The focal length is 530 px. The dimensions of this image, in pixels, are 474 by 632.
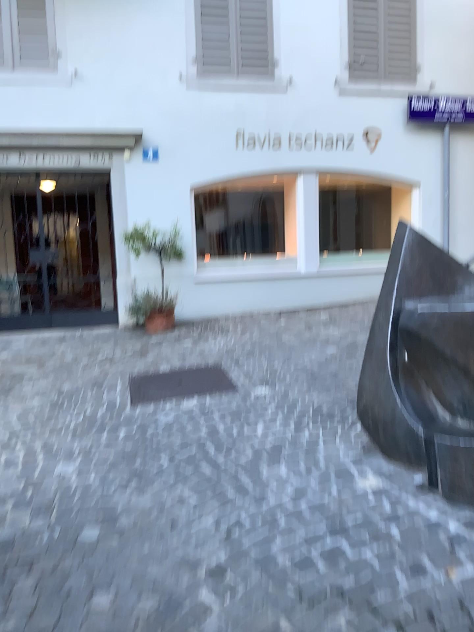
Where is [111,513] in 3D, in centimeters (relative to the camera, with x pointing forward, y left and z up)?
(242, 57, -94)

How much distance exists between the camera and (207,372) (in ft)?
13.9

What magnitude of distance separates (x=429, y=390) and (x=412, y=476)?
41 centimetres

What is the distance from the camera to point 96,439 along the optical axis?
3314mm

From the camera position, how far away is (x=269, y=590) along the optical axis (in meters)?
1.89

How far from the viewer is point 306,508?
2.31 metres

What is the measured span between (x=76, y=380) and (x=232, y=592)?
8.88 feet

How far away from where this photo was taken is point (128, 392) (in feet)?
12.8

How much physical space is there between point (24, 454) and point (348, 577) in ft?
7.14

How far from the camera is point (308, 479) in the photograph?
8.43 ft

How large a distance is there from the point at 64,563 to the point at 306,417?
173cm

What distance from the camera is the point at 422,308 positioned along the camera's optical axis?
238 cm

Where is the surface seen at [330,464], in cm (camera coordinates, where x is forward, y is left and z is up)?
(267, -48, -78)

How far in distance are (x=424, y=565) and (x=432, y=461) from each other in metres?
0.54

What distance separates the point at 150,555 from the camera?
6.88ft

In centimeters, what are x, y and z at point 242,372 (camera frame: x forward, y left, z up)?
(434, -5, -52)

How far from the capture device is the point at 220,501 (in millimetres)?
2451

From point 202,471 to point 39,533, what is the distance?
821 mm
